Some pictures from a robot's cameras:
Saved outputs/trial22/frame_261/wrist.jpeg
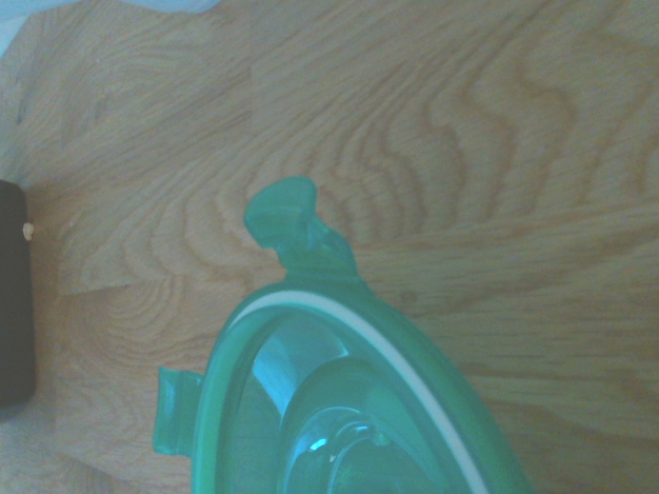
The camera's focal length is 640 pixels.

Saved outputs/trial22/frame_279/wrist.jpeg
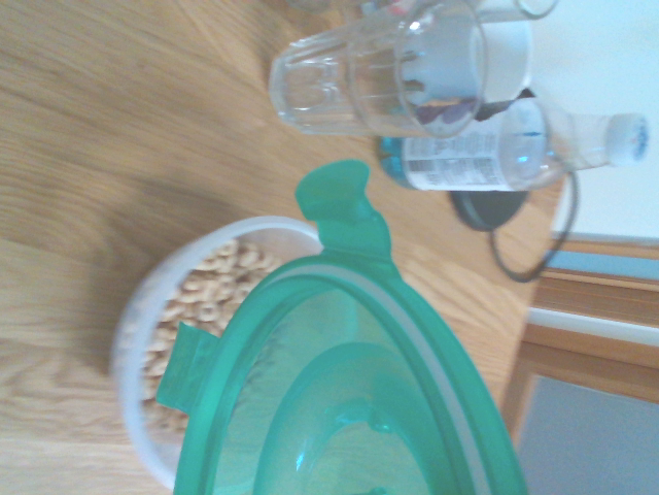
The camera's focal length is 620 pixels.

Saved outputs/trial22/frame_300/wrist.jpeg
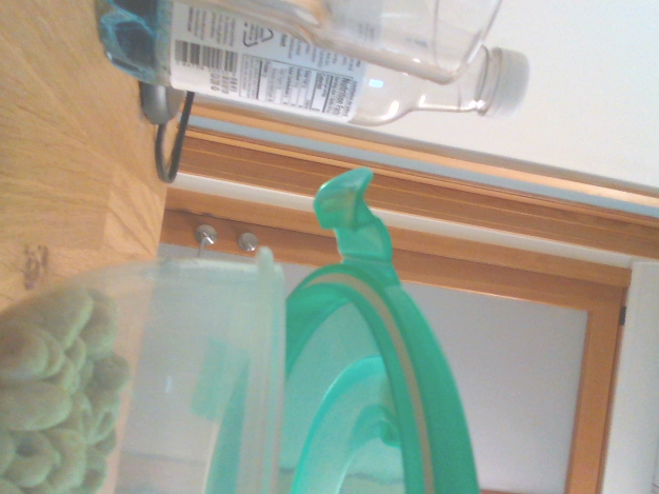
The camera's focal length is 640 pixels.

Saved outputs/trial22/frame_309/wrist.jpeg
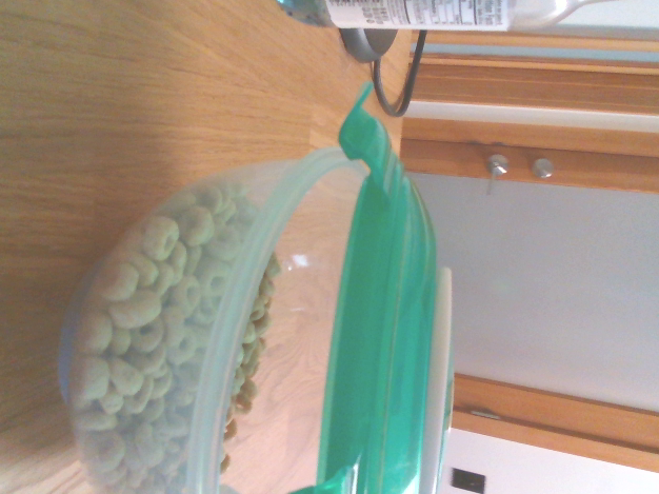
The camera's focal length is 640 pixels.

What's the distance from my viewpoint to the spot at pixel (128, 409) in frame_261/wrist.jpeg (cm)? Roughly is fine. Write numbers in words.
Thirty-five centimetres.
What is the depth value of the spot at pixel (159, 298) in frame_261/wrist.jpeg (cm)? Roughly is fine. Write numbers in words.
Thirty-three centimetres.
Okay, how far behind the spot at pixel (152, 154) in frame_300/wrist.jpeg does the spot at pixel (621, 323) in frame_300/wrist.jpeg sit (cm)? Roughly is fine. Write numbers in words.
One hundred sixty centimetres.
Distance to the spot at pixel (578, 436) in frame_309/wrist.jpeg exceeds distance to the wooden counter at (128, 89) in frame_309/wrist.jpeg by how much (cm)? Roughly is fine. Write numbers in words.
One hundred fifty-six centimetres.
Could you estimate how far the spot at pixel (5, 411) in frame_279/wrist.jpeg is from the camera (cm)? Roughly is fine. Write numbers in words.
Thirty-four centimetres.
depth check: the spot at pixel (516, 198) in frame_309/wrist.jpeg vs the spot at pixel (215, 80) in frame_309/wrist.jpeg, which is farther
The spot at pixel (516, 198) in frame_309/wrist.jpeg.
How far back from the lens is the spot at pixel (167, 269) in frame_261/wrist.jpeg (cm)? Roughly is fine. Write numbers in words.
Thirty-two centimetres.
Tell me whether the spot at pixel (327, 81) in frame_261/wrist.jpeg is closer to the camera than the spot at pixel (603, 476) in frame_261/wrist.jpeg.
No.
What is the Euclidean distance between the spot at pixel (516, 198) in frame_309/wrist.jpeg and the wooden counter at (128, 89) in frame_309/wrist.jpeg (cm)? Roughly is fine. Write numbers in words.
One hundred seventy-four centimetres.
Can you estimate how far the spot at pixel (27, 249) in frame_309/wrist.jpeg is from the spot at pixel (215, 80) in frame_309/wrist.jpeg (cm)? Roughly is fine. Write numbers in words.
Twelve centimetres.
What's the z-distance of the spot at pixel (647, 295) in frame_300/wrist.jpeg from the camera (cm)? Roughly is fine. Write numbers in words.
Two hundred three centimetres.
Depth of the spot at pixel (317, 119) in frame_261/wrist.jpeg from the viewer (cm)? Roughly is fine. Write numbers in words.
Twenty-three centimetres.
